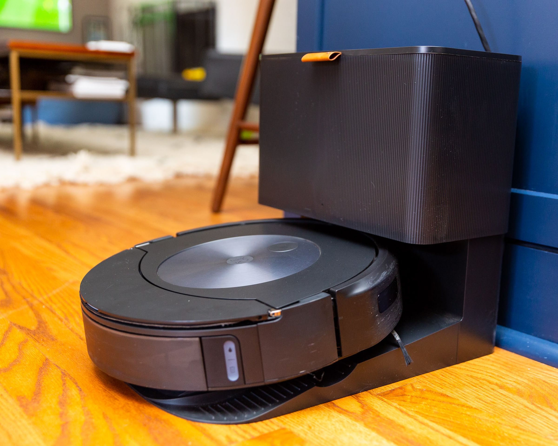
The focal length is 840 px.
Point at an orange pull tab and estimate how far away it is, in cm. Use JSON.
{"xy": [321, 56], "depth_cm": 99.8}
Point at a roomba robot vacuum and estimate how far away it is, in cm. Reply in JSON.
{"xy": [238, 312], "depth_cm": 85.2}
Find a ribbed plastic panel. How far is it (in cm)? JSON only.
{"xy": [391, 141], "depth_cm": 94.9}
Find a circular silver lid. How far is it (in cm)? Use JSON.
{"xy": [239, 261], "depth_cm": 99.1}
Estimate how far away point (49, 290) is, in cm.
125.4
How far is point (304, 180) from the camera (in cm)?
108.1
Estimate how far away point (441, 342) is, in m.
1.003
